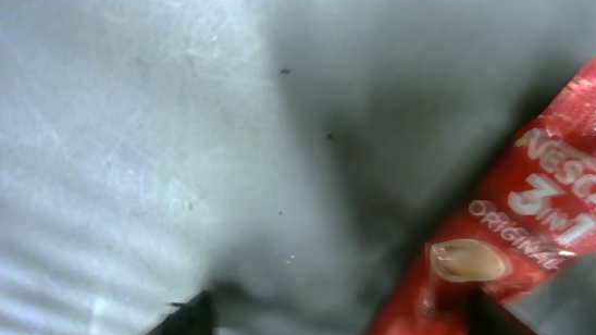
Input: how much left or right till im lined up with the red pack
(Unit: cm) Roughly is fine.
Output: right 5 cm
